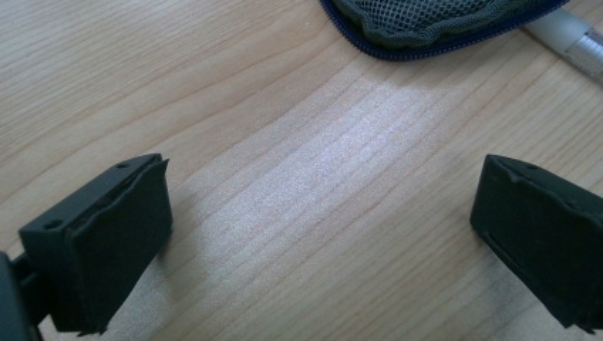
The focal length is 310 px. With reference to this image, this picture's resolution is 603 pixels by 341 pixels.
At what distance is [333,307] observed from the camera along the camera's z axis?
90 millimetres

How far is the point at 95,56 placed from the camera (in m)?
0.12

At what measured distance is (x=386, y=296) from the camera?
0.09m

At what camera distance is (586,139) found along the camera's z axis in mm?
110

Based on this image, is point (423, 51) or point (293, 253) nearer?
point (293, 253)

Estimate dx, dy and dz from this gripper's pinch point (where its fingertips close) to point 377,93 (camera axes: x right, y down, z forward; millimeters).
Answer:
(19, -37, 3)

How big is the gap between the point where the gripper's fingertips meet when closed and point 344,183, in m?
0.01

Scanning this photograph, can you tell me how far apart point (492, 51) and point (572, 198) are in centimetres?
8.6

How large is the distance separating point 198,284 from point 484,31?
0.429 feet

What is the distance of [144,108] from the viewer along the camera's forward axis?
0.11 meters

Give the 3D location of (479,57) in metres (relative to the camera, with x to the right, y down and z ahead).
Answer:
(0.072, -0.046, 0.124)

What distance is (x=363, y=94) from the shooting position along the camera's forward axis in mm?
117

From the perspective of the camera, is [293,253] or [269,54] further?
[269,54]

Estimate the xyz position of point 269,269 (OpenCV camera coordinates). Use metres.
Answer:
(-0.010, 0.030, 0.093)

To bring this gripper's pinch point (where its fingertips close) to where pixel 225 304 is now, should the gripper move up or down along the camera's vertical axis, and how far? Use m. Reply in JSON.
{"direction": "down", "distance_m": 0.032}

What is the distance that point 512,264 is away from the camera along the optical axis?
75 mm

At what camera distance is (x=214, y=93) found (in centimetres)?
11.6

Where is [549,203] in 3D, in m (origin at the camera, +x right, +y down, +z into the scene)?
(0.052, 0.007, 0.064)

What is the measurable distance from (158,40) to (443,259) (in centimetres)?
13.3

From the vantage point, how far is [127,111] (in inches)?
4.43

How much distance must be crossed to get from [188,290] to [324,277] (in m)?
0.04

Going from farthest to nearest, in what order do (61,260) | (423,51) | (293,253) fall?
(423,51) → (293,253) → (61,260)

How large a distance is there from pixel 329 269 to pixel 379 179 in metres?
0.03

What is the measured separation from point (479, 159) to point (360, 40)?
0.06 metres

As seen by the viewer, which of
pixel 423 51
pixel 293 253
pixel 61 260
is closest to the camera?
pixel 61 260

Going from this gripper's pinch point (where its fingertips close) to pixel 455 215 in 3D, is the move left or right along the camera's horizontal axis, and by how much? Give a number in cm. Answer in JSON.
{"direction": "right", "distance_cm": 4.0}
